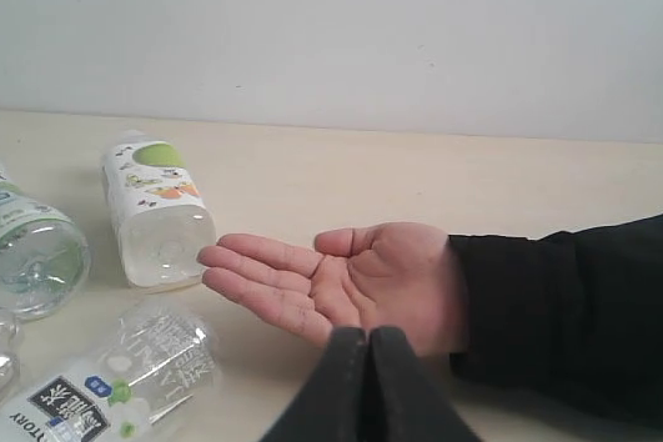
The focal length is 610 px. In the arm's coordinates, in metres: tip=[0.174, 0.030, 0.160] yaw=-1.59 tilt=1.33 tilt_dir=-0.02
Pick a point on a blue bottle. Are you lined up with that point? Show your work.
Blue bottle: at (80, 426)
Spot straight below the gripper: below the image
Gap right in the image ~ -0.115 m
Gap up in the image ~ 0.085 m
Image right, in the arm's axes = (cos(yaw), sin(yaw)) = (cos(-1.59), sin(-1.59)) = (-0.019, -1.000)
Image up, in the arm's axes = (-sin(yaw), cos(yaw)) = (1.000, -0.019)
Move = gap right * image right + gap up * image up = -0.115 * (-0.019, -1.000) + 0.085 * (1.000, -0.019) = (0.087, 0.113) m
Target = tip + move = (0.174, 0.030) + (0.087, 0.113) = (0.261, 0.143) m
Distance to move = sqrt(0.087**2 + 0.113**2) = 0.143 m
Lined up (within 0.02 m)? 0.143 >= 0.02, so no
